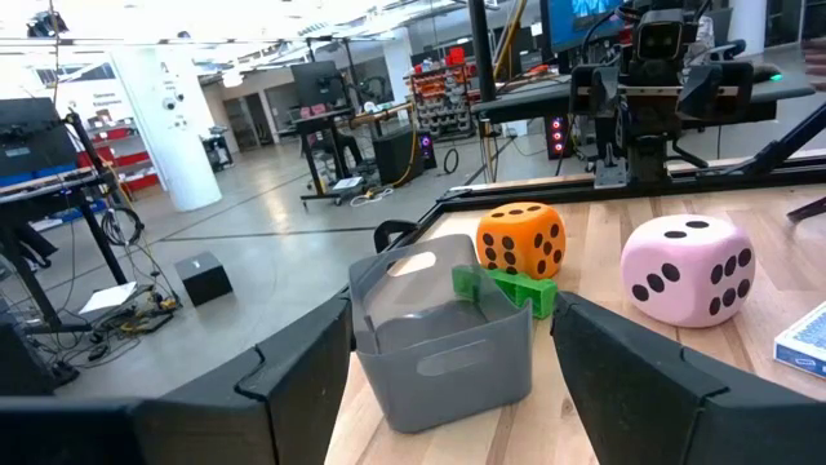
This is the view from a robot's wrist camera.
A guess about which side of the orange dotted die at <520, 233> the pink die at <687, 252> is on turned out correct. Which side was guessed, right or left? Format: JSON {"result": "right"}
A horizontal scan of the image sees the pink die at <687, 252> before the orange dotted die at <520, 233>. At which edge, left or right, does the scan finish? Format: JSON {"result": "left"}
